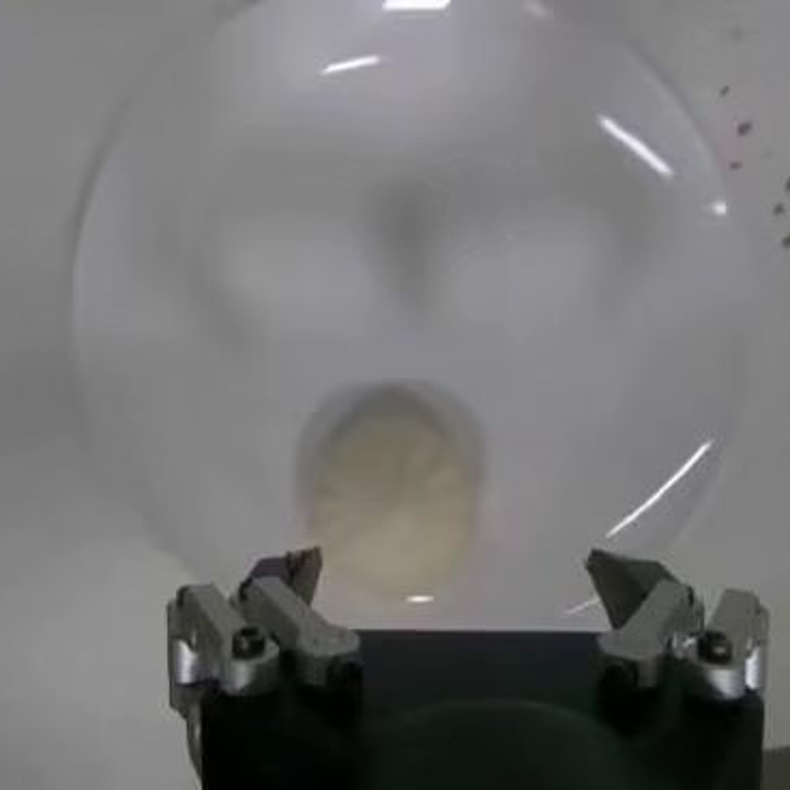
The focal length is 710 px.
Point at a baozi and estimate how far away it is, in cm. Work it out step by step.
Location: (391, 481)
Edges: (391, 385), (391, 600)
Apparent span = 600 - 385 = 215 px
Physical span: about 10.3 cm
Distance from the camera = focal length * physical span / apparent span = 710 * 10.3 / 215 = 34.0 cm
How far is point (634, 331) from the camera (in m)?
0.361
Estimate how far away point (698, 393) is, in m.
0.365
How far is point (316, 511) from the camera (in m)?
0.334
